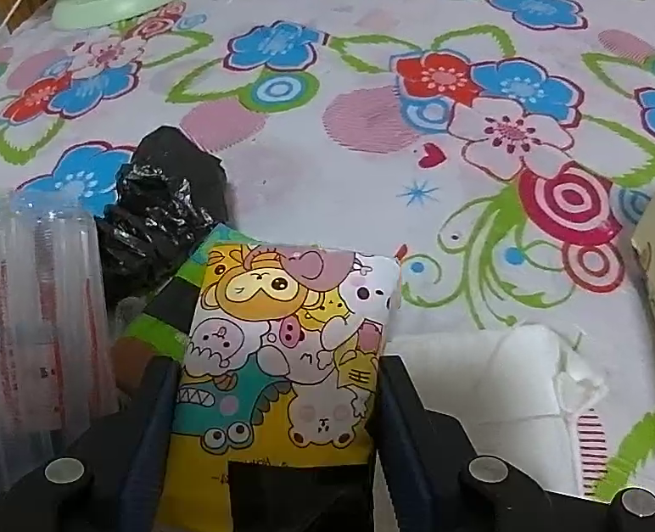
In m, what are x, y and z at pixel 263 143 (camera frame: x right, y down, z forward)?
(-0.034, -0.067, 0.278)

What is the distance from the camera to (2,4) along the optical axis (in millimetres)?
535

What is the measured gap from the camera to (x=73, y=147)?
300 mm

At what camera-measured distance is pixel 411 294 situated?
0.206 m

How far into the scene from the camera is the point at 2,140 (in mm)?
315

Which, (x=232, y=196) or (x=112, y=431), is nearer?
(x=112, y=431)

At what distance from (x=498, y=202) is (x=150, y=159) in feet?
0.520

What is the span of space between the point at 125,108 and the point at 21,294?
0.248 meters

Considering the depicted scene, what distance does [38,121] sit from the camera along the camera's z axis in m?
0.327

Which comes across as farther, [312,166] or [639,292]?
[312,166]

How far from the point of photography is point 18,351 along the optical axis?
108 millimetres

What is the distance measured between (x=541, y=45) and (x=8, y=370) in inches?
14.65

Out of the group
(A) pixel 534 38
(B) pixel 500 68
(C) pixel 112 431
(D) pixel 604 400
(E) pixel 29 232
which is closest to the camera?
(C) pixel 112 431

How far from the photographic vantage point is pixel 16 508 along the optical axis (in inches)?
2.55

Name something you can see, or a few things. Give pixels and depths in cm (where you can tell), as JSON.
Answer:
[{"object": "crinkly black plastic bag", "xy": [157, 210], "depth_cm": 21.0}, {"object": "white soft pack", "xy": [505, 388], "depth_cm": 14.8}, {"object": "soft yellow cartoon-animal pack", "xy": [284, 362], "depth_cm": 11.6}, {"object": "see-through cup sleeve", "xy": [30, 328]}]

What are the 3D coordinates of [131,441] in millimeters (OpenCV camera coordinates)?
(-35, 33, 87)

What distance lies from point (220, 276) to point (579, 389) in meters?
0.112

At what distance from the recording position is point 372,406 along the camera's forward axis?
0.366 feet
